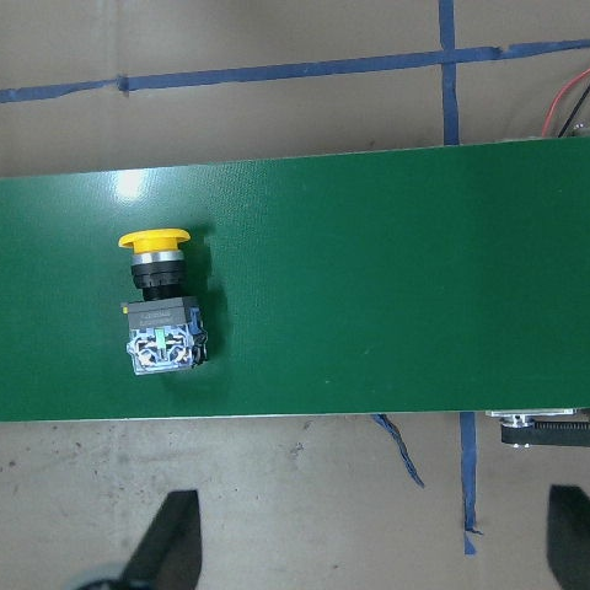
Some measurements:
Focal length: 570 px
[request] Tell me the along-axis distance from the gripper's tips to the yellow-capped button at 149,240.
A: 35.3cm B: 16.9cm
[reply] B
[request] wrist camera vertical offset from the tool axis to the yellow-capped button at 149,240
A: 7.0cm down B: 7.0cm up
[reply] B
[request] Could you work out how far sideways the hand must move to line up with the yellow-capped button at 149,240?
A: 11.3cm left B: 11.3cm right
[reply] A
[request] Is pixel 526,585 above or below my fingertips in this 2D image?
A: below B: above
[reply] A
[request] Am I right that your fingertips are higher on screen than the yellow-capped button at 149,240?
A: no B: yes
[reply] A
